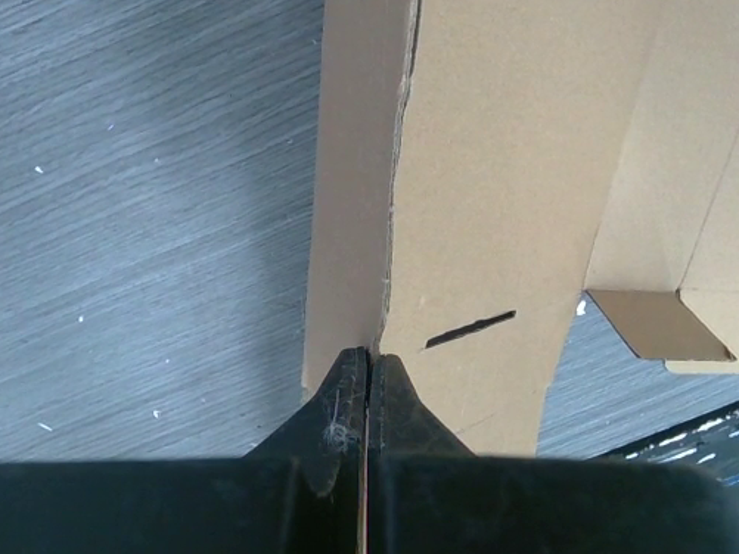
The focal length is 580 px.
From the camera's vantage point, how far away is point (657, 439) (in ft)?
1.235

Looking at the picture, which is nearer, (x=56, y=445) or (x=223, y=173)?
(x=223, y=173)

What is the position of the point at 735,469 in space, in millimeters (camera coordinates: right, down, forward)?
(257, 135, 399)

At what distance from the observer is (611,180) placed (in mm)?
293

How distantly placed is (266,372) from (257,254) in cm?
6.8

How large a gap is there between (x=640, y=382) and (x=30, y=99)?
13.95 inches

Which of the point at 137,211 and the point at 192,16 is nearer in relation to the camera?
the point at 192,16

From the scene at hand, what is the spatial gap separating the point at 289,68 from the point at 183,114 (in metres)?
0.049

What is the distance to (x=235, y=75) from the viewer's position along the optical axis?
24.3cm

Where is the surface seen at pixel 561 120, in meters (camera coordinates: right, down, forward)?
(0.090, -0.074, 0.272)

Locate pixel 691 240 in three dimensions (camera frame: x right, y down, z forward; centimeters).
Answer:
(17.7, -2.0, 31.7)

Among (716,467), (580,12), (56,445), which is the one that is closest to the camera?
(580,12)

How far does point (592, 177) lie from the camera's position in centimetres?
28.9

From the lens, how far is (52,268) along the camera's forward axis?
0.265 meters

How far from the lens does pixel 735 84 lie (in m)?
0.284

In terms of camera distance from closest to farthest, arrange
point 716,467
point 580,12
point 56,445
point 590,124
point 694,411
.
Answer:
point 580,12 → point 590,124 → point 56,445 → point 694,411 → point 716,467

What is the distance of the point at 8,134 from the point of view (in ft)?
0.783

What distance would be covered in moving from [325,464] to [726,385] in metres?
0.376

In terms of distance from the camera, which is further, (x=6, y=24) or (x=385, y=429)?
(x=6, y=24)

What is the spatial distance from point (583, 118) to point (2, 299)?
0.939 feet

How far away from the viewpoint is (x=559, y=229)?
0.296 metres

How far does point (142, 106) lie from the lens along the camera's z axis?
0.242 meters

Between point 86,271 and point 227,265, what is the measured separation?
0.213 feet
